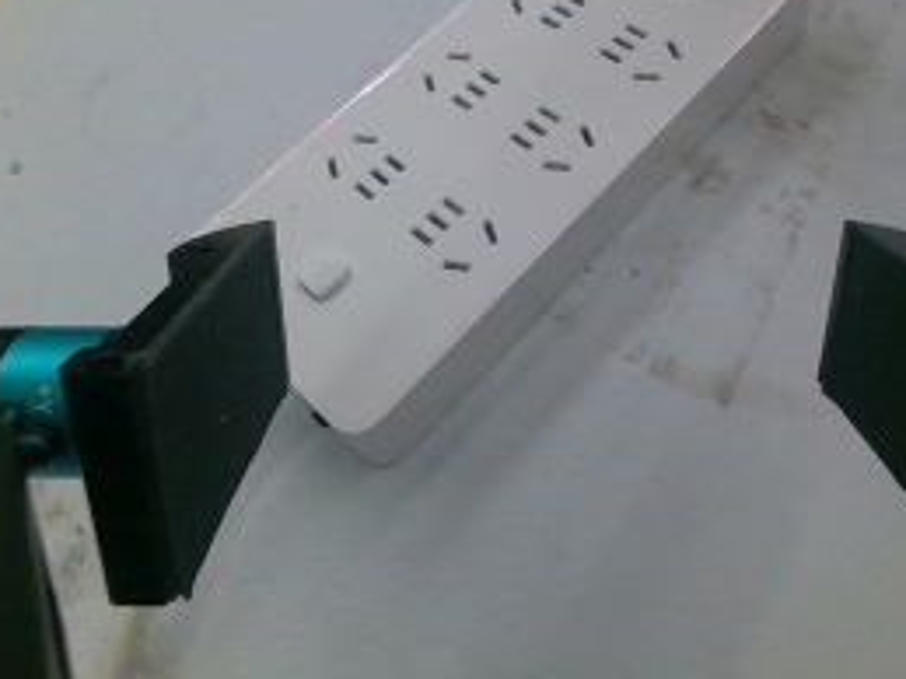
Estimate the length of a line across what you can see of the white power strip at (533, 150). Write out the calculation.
True size ≈ 9.0 cm
Edges: (424, 41), (615, 232)
Size in the image = √((615 − 424)² + (232 − 41)²) = 270 px
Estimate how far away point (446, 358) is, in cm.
19.6
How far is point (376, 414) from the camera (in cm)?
18.8
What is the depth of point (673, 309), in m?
0.221
